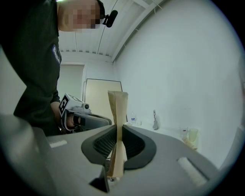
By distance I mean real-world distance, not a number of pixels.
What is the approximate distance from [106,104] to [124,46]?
5.396 ft

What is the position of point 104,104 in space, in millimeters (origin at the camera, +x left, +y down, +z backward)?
(369, 160, -1178)

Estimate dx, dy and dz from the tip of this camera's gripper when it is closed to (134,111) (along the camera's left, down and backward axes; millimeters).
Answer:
(-253, 215, -954)

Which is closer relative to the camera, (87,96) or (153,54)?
(153,54)

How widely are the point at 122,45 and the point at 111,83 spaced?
1.03 meters

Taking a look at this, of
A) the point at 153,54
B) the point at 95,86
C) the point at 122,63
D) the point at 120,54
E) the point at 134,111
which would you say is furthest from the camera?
the point at 120,54

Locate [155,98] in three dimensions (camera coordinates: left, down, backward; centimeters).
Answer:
(-44.5, 2.0, -69.2)

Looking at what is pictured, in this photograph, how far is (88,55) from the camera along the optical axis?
1470 millimetres

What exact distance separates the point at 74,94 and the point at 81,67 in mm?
864

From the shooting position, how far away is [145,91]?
0.84 meters

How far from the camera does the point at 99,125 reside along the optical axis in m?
0.12

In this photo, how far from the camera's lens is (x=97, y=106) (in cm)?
110.9

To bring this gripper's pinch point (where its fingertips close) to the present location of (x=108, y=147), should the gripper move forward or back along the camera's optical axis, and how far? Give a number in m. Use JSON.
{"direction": "back", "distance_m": 0.030}

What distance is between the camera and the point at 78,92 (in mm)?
1310

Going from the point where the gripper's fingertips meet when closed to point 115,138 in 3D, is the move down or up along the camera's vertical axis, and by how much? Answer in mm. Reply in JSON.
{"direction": "down", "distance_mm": 27}

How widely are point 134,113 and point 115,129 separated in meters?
1.02

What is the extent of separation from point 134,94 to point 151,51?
76.4cm

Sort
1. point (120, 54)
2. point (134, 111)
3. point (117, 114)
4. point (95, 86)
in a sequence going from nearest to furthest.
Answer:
point (117, 114) < point (134, 111) < point (95, 86) < point (120, 54)

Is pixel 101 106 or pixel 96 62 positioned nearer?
pixel 101 106

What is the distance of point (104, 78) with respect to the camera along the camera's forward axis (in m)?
1.60

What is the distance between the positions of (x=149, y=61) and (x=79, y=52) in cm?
209.9

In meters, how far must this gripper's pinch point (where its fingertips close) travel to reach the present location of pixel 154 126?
0.68

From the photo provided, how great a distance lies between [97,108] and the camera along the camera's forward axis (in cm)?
109.5

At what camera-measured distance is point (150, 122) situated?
747 millimetres

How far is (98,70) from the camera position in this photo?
62.19 inches

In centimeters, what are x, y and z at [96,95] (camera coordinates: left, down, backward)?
(53.1, -4.1, -117.8)
